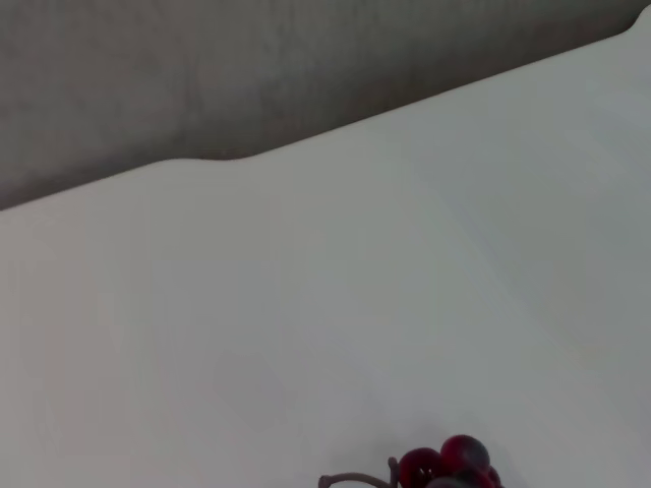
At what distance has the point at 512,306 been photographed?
36.2cm

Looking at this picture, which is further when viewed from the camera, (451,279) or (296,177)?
(296,177)

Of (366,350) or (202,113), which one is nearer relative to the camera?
(366,350)

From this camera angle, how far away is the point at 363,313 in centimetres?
36.6

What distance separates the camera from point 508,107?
1.572 feet

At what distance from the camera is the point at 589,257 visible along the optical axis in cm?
38.0

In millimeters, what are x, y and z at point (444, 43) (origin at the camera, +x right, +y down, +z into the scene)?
(98, -160, 488)

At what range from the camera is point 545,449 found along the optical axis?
31.0 cm

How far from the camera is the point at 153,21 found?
0.390m

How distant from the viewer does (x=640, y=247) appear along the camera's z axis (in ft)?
1.252

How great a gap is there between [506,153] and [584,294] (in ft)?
0.421

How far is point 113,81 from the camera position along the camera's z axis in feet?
1.342

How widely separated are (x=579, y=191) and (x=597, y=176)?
21mm

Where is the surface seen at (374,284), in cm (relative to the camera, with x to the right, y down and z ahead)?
(3.4, 2.3, 37.8)

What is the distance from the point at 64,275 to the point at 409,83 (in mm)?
300

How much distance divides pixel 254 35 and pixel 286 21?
0.023 m

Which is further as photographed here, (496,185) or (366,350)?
(496,185)
